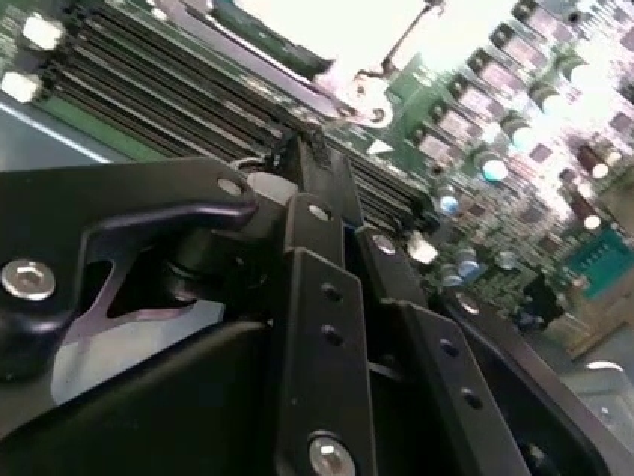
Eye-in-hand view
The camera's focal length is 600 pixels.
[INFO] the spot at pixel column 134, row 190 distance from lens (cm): 9.6
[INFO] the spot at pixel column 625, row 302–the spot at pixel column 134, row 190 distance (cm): 20.3
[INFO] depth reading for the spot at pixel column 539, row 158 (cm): 22.2
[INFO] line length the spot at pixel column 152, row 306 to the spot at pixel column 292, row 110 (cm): 11.7
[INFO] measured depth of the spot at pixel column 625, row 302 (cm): 23.4
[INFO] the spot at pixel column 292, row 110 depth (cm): 20.6
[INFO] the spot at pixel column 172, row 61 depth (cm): 19.1
